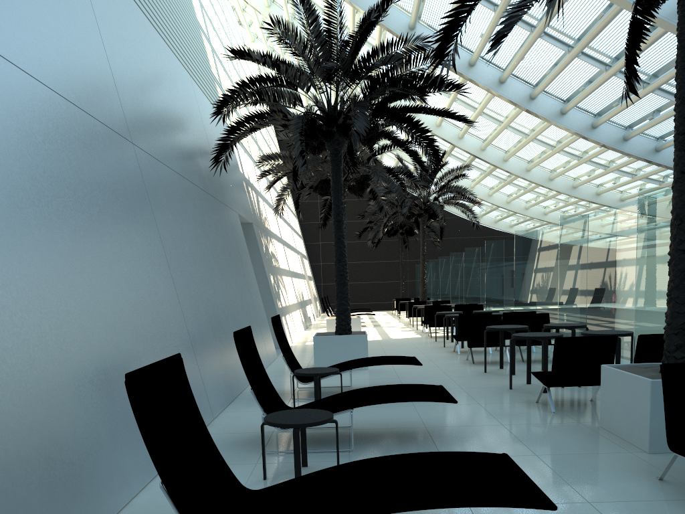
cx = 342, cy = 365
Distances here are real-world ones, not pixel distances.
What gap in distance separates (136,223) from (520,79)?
14.0 meters

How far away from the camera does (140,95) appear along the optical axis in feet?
24.2

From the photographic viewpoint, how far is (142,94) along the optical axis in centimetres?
752

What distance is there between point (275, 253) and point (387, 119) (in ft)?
27.2

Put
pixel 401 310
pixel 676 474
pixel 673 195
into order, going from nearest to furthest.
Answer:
pixel 676 474, pixel 673 195, pixel 401 310

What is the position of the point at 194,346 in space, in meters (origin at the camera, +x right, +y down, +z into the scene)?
(-1.76, -0.23, 6.98)

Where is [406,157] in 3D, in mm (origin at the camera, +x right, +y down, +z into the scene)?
(3081, -10024, 28124)

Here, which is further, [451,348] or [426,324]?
[426,324]

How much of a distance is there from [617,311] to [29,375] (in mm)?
8599

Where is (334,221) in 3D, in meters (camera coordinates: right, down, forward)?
(-0.16, -2.72, 10.97)

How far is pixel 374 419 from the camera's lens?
21.9 feet

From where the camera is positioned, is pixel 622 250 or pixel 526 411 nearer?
pixel 526 411

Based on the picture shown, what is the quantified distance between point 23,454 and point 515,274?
1182cm

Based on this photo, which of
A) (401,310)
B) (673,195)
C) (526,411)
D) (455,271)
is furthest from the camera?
(401,310)

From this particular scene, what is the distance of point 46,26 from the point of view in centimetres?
501

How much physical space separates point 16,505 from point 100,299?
2.09 meters

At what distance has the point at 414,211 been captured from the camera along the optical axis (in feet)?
77.9

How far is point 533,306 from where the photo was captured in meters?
13.3

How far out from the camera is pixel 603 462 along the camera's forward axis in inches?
192

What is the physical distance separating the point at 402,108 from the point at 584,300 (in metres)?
4.80

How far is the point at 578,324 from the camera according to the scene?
9610 millimetres

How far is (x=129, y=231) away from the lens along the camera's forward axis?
18.9 feet

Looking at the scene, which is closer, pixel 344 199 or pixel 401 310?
pixel 344 199
